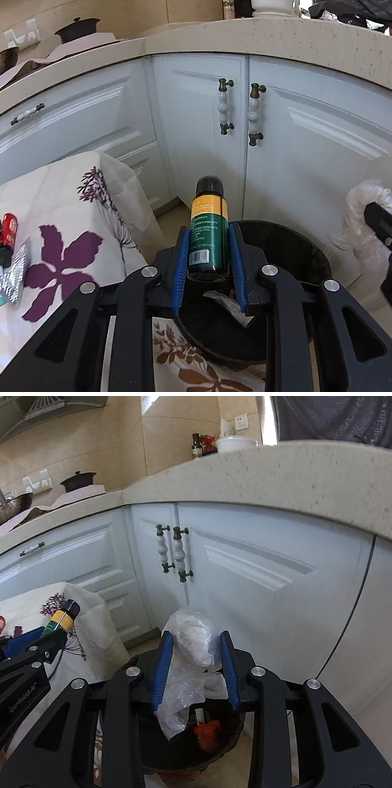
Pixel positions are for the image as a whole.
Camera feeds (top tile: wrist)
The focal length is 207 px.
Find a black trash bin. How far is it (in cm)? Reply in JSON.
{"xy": [303, 251], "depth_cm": 34.7}
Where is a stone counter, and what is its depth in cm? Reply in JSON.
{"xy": [307, 42], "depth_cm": 19.0}
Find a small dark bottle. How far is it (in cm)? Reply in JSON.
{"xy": [207, 227], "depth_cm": 11.2}
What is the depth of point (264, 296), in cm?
6.7
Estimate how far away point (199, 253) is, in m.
0.103
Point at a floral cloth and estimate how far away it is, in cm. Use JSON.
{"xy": [65, 197], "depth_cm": 21.8}
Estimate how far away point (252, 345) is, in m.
0.285
